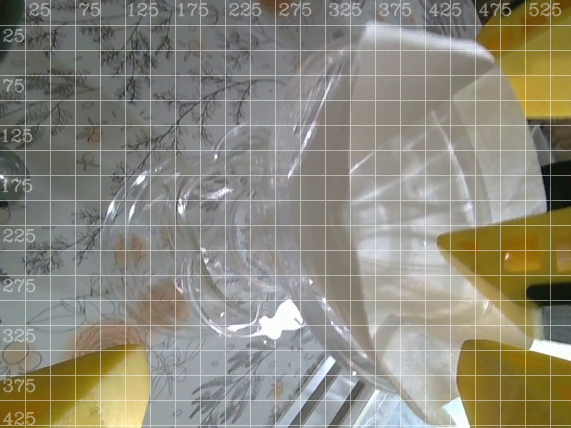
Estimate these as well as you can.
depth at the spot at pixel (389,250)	15.9cm
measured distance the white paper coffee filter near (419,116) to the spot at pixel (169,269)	17.4cm
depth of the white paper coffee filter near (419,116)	14.4cm
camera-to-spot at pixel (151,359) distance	23.7cm
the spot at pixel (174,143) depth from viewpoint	26.3cm
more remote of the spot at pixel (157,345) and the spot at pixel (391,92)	the spot at pixel (157,345)
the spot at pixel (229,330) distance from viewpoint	26.9cm
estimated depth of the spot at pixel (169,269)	25.1cm
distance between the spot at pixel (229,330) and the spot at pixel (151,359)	5.2cm
